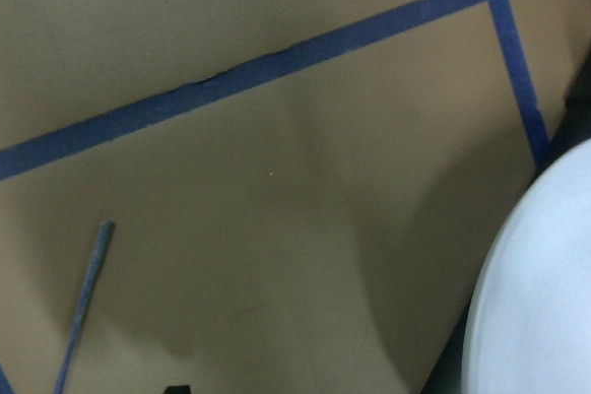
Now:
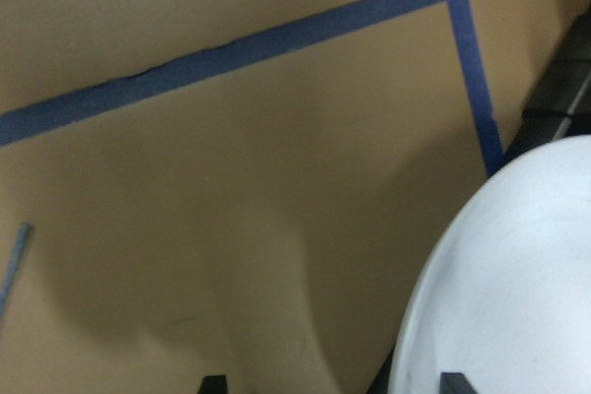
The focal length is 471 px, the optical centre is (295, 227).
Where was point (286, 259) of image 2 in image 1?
[346, 249]
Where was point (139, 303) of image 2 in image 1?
[210, 294]
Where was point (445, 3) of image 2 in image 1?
[486, 3]
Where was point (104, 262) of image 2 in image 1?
[177, 256]
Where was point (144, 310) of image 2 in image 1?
[215, 301]
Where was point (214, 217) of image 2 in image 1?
[278, 211]
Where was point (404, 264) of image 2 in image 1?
[459, 252]
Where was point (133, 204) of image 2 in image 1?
[203, 200]
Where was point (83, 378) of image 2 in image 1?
[159, 367]
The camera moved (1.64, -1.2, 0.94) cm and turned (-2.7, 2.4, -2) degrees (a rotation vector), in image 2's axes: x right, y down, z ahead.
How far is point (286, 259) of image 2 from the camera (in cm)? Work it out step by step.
In image 1: (346, 249)
Lens distortion: small
With the camera's turn undone = (346, 249) rotated by (2.7, -2.4, 2) degrees = (326, 228)
Disparity in x = 326 - 286 = 40 px
Pixels from centre = 326 - 295 = 31 px
Depth = (focal length * move right - pixels from centre * move ahead) / disparity = (471 * 1.64 - 31 * 0.94) / 40 = (772.44 - 29.14) / 40 = 743.3 / 40 = 18.6 cm
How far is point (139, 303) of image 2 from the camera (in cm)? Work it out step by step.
In image 1: (210, 294)
Lens distortion: small
With the camera's turn undone = (210, 294) rotated by (2.7, -2.4, 2) degrees = (188, 269)
Disparity in x = 188 - 139 = 49 px
Pixels from centre = 188 - 295 = -107 px
Depth = (focal length * move right - pixels from centre * move ahead) / disparity = (471 * 1.64 - (-107) * 0.94) / 49 = (772.44 - (-100.58)) / 49 = 873.02 / 49 = 17.8 cm
